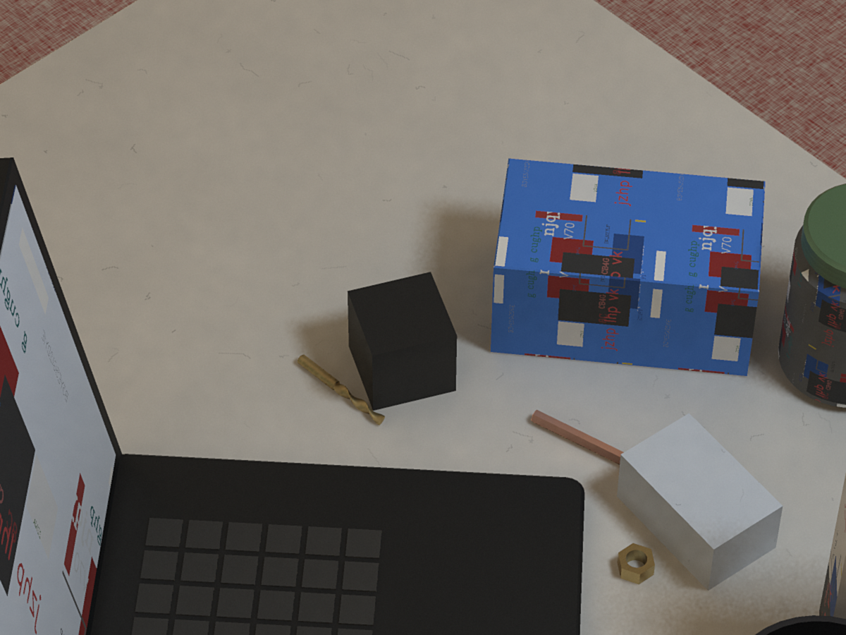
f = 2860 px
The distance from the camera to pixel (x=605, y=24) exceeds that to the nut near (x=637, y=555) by 0.24 m.
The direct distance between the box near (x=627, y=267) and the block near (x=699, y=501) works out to 0.13 m.
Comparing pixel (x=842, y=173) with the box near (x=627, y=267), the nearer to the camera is the box near (x=627, y=267).
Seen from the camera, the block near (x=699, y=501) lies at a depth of 1.35 m.
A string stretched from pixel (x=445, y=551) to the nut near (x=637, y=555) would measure 0.09 m.
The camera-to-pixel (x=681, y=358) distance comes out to 1.43 m.
